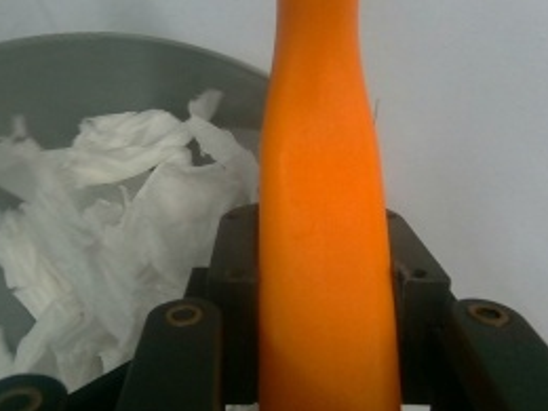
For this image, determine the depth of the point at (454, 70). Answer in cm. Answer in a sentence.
The point at (454, 70) is at a depth of 18.3 centimeters.
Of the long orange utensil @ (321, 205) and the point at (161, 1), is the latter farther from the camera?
Yes.
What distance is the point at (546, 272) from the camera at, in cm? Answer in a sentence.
From where the picture was taken, the point at (546, 272) is about 15.4 centimeters away.
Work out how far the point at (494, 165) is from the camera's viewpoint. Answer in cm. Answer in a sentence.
The point at (494, 165) appears at a camera distance of 16.8 centimeters.
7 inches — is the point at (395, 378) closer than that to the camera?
Yes.
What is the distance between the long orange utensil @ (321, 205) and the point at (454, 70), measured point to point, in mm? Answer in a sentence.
The estimated distance from the point at (454, 70) to the long orange utensil @ (321, 205) is 131 millimeters.
